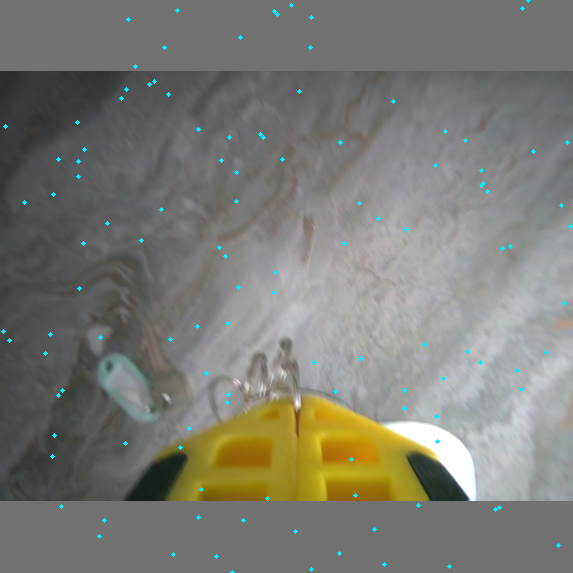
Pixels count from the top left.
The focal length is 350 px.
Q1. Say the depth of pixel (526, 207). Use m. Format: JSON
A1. {"answer_m": 0.142}

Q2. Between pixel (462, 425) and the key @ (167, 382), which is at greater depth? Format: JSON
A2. {"answer": "key @ (167, 382)"}

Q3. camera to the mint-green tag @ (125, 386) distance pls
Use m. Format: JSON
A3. {"answer_m": 0.207}

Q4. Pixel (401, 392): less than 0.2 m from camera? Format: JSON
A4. {"answer": true}

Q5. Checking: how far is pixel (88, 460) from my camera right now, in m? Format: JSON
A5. {"answer_m": 0.224}

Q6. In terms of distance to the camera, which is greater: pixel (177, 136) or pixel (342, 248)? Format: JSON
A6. {"answer": "pixel (177, 136)"}

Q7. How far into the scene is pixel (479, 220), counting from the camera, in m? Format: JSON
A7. {"answer_m": 0.148}

